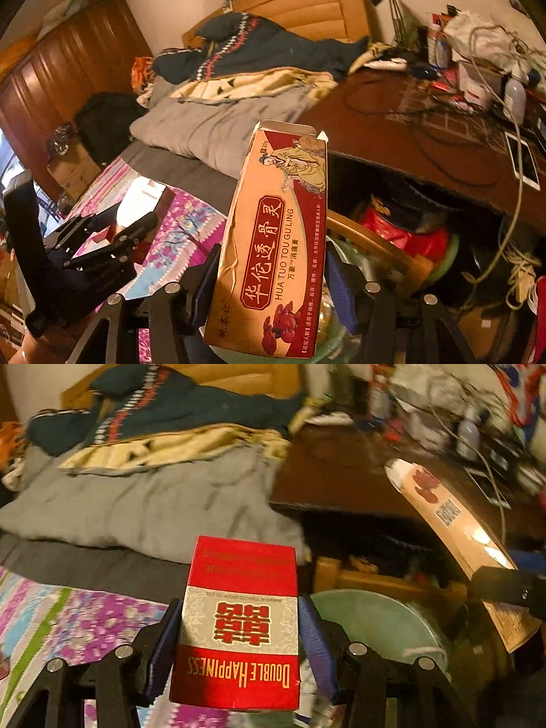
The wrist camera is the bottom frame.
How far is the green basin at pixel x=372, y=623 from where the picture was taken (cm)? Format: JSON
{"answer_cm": 30.5}

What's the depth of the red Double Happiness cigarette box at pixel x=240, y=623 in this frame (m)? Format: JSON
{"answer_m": 0.102}

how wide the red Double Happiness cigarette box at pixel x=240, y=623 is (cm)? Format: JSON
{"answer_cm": 5.1}

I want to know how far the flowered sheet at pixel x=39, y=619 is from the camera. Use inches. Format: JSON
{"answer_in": 16.0}

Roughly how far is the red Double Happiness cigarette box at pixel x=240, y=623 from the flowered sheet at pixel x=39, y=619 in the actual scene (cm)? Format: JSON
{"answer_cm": 57.9}

